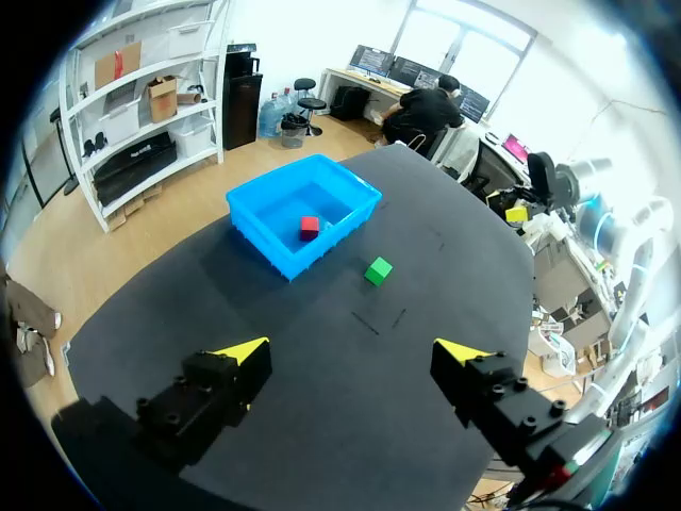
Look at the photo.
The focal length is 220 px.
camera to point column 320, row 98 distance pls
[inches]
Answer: Its depth is about 86.8 inches.
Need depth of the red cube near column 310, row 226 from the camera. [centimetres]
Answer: Roughly 35.9 centimetres.
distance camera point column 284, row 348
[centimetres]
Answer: Roughly 27.0 centimetres from the viewpoint.
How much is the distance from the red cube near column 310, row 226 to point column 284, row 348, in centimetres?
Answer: Somewhere around 19.5 centimetres.
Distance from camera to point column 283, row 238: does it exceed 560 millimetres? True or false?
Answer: false
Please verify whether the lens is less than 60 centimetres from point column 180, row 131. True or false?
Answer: false
